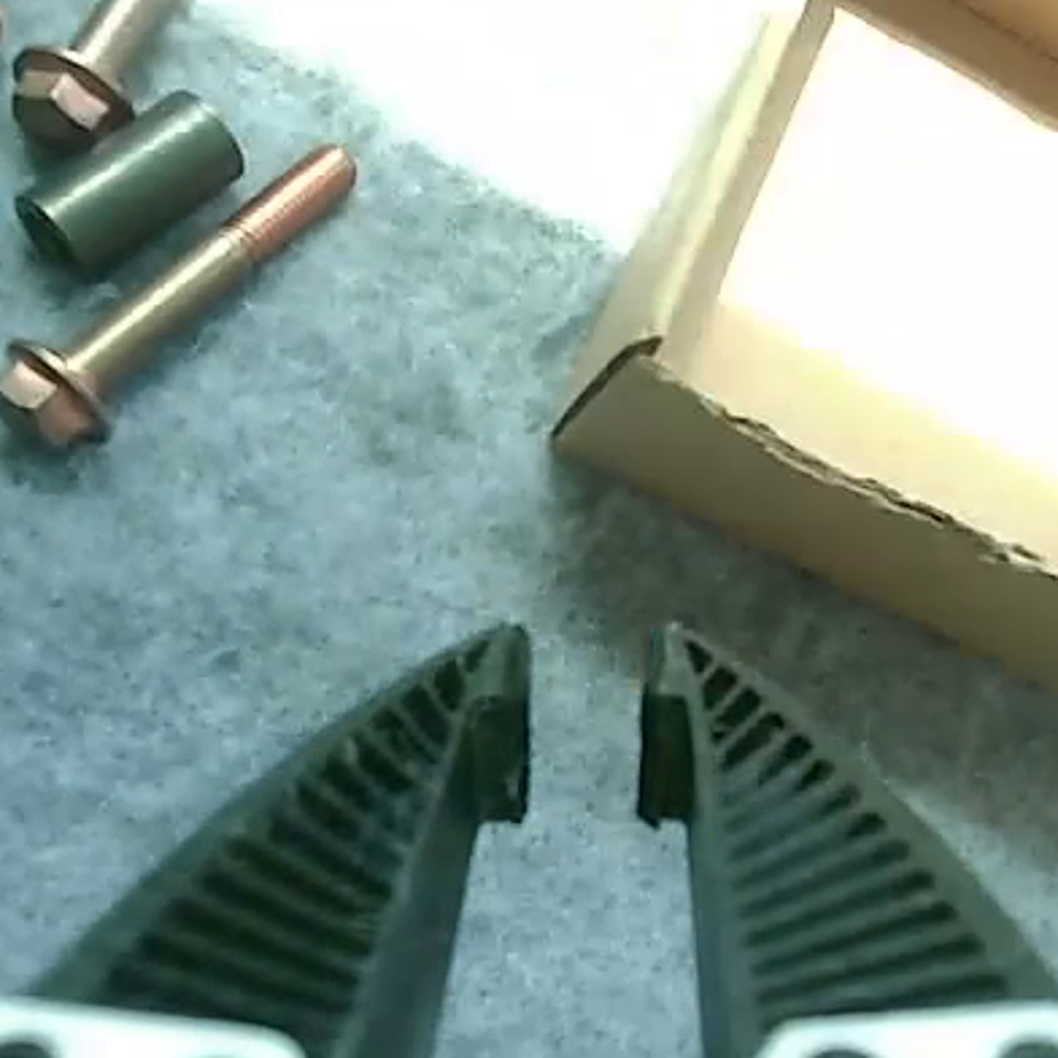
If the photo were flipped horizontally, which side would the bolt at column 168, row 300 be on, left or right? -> Right
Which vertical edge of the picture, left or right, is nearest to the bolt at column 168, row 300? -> Left
